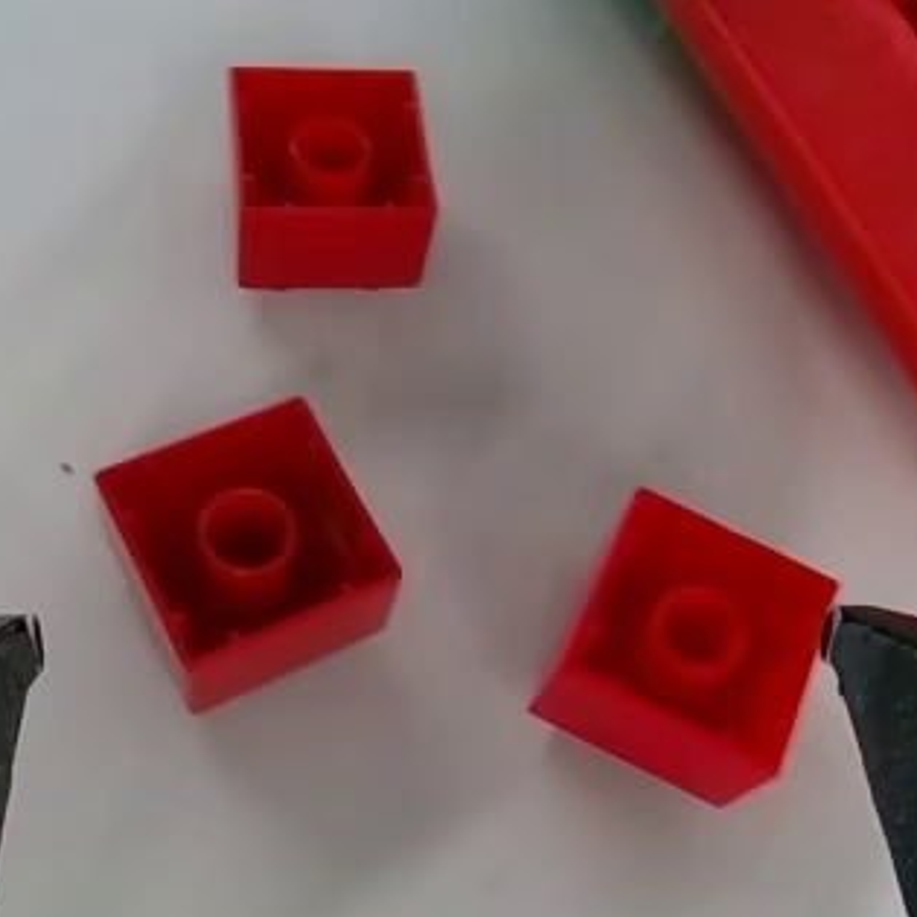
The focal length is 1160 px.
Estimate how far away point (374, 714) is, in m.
0.161
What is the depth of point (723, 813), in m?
0.158
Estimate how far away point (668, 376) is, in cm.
18.8
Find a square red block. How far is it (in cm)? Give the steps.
Pixel: (697, 641)
Edges: (642, 766), (751, 543)
Span in the image = sqrt((751 - 642)^2 + (766 - 543)^2) = 248 px
True span: about 3.4 cm
Distance from the camera = focal length * true span / span in the image = 1160 * 3.4 / 248 = 15.9 cm
